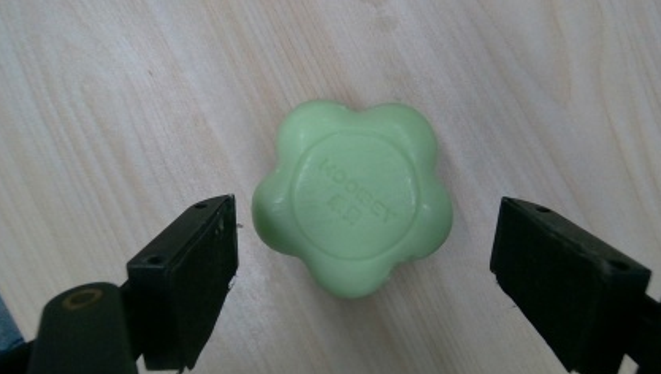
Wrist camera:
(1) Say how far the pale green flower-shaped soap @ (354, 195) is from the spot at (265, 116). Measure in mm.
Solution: 57mm
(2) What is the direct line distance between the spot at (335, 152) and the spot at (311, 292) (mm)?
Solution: 66mm
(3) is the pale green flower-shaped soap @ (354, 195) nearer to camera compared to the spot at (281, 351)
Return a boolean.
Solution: True
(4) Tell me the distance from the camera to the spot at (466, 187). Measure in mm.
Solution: 140mm
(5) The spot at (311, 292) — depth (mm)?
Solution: 141mm
